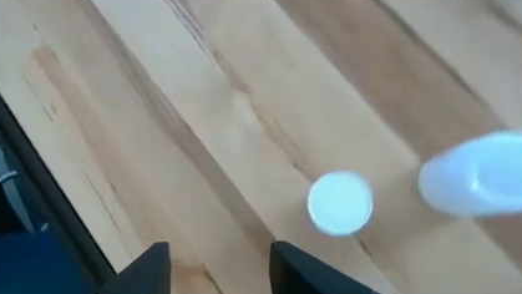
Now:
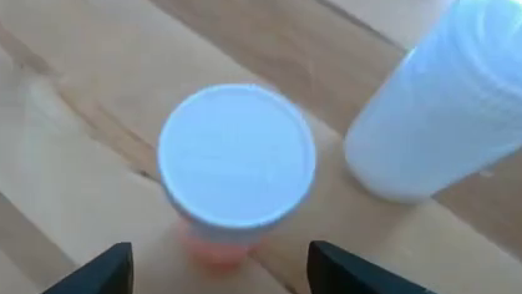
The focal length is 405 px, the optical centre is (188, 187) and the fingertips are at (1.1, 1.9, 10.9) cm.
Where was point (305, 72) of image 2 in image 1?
[410, 115]
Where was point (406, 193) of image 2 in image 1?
[451, 210]
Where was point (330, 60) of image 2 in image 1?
[432, 110]
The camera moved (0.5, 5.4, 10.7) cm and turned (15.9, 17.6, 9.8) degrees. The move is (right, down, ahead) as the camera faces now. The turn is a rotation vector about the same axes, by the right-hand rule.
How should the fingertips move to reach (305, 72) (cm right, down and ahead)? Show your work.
Match in image 1: (410, 115)
Lens distortion: small
Corrected for the turn = (410, 115) rotated by (-15.9, -17.6, -9.8) degrees = (261, 208)
Shift in y = 208 − 72 = 136 px
Pixels from centre = 208 − 187 = 21 px
Depth = (focal length × move down − pixels from centre × move ahead) ÷ shift = (405 × 5.4 − 21 × 10.7) ÷ 136 = (2187 − 224.7) ÷ 136 = 1962.3 ÷ 136 = 14.4 cm
Right of the camera = (x − centre x) × depth ÷ focal length = (305 − 188) × 14.4 ÷ 405 = 4.2 cm
Down from the camera = (y − centre y) × depth ÷ focal length = (72 − 187) × 14.4 ÷ 405 = -4.1 cm
Offset = (right, down, depth) − fingertips = (4.2, -4.1, 14.4) − (1.1, 1.9, 10.9) = (3.1, -6.0, 3.5) cm
Between the fingers? no
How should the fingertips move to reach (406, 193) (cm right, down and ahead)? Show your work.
Match in image 1: (451, 210)
Lens distortion: small
Corrected for the turn = (451, 210) rotated by (-15.9, -17.6, -9.8) degrees = (315, 285)
Shift in y = 285 − 193 = 92 px
Pixels from centre = 285 − 187 = 98 px
Depth = (focal length × move down − pixels from centre × move ahead) ÷ shift = (405 × 5.4 − 98 × 10.7) ÷ 92 = (2187 − 1048.6) ÷ 92 = 1138.4 ÷ 92 = 12.4 cm
Right of the camera = (x − centre x) × depth ÷ focal length = (406 − 188) × 12.4 ÷ 405 = 6.7 cm
Down from the camera = (y − centre y) × depth ÷ focal length = (193 − 187) × 12.4 ÷ 405 = 0.2 cm
Offset = (right, down, depth) − fingertips = (6.7, 0.2, 12.4) − (1.1, 1.9, 10.9) = (5.6, -1.7, 1.5) cm
Between the fingers? no
